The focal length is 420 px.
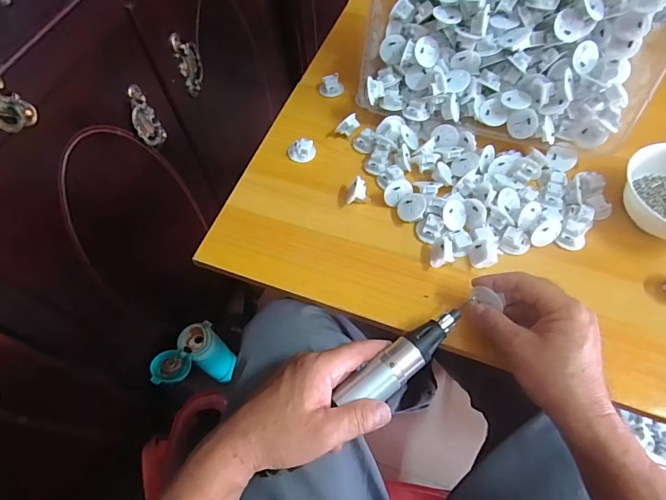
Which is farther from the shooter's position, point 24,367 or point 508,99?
point 508,99

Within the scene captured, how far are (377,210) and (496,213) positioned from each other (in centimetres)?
12.6

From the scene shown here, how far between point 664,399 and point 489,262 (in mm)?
192

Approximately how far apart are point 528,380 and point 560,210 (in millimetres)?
216

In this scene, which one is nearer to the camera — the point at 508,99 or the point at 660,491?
the point at 660,491

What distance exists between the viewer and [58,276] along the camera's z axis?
1.498ft

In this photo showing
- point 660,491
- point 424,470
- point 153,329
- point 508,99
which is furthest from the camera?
point 424,470

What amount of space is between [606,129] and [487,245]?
186 millimetres

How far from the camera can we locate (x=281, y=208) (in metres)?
0.480

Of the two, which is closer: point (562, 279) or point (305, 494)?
point (305, 494)

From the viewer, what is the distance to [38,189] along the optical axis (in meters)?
0.399

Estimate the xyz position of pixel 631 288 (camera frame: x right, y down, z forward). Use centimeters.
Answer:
(30.1, 3.9, 42.3)

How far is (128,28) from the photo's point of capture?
0.459m

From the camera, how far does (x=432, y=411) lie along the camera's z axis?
2.692ft

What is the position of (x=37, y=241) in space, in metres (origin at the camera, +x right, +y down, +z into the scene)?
(-0.293, -0.008, 0.416)

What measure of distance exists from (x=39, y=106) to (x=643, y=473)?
54.5 centimetres

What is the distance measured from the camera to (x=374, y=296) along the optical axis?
16.70 inches

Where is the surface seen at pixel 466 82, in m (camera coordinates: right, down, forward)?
(0.153, -0.191, 0.479)

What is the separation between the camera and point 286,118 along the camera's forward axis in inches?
21.30

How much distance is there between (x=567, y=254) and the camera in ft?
1.432

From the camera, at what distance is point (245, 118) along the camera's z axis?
732 mm

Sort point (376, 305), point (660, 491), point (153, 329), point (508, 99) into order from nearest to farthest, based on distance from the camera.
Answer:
point (660, 491) → point (376, 305) → point (508, 99) → point (153, 329)

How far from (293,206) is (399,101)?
0.582 feet
